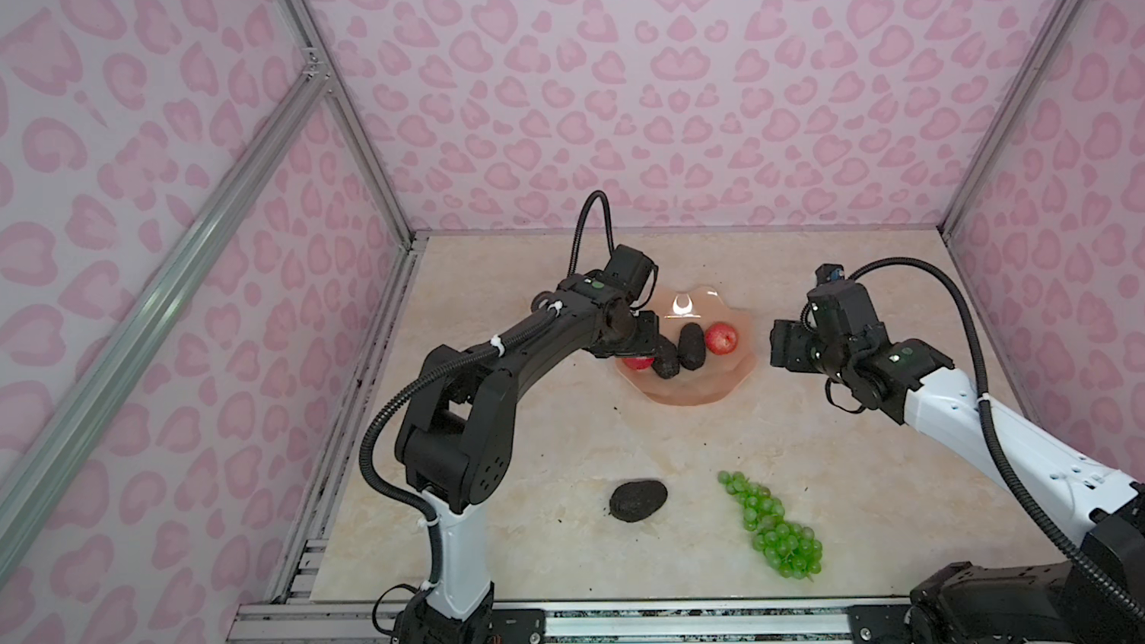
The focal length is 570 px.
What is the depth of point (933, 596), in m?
0.65
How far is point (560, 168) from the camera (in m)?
1.15
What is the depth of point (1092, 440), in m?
0.89
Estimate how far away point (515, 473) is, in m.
0.91
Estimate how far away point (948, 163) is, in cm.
114.4
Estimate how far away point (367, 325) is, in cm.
113.3
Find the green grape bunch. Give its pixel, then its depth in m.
(793, 549), 0.786 m
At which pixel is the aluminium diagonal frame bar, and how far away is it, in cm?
(75, 423), 52.8 cm
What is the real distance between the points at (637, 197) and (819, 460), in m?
0.62
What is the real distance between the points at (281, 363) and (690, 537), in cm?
67.9
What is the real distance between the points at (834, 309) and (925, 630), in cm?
39.0
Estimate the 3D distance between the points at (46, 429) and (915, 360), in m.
0.84
